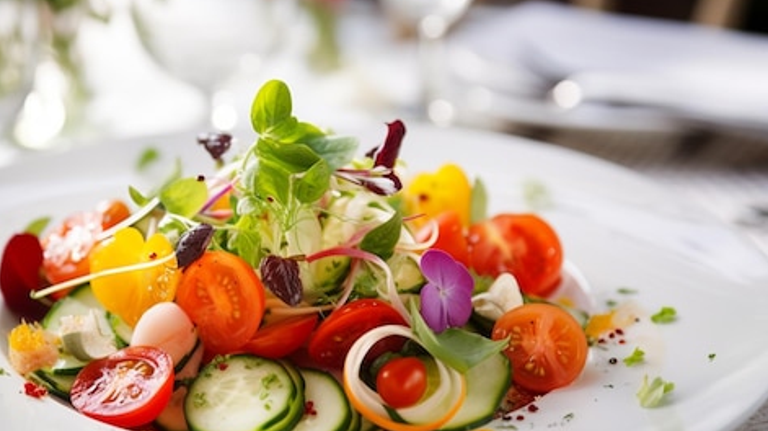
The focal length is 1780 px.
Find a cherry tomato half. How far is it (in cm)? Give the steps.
Location: (222, 301)
Edge pixels: (211, 252), (233, 351)
Size in the image = sqrt((233 - 211)^2 + (351 - 252)^2) = 101 px
Physical size ≈ 3.3 cm
Distance from the camera = focal length * physical size / size in the image = 1780 * 3.3 / 101 = 58.2 cm
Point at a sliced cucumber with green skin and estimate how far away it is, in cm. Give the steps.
Location: (243, 400)
Edge pixels: (185, 413), (302, 389)
Size in the image = sqrt((302 - 185)^2 + (413 - 389)^2) = 119 px
Physical size ≈ 3.7 cm
Distance from the camera = focal length * physical size / size in the image = 1780 * 3.7 / 119 = 55.3 cm
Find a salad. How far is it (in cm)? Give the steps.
Location: (297, 297)
Edge pixels: (4, 297), (625, 322)
Size in the image = sqrt((625 - 4)^2 + (322 - 297)^2) = 622 px
Physical size ≈ 20.6 cm
Distance from the camera = focal length * physical size / size in the image = 1780 * 20.6 / 622 = 59.0 cm
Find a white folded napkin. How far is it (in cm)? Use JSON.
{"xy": [674, 64], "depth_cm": 91.2}
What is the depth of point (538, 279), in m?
0.654
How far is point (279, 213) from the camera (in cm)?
59.8
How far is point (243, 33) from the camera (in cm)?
82.6
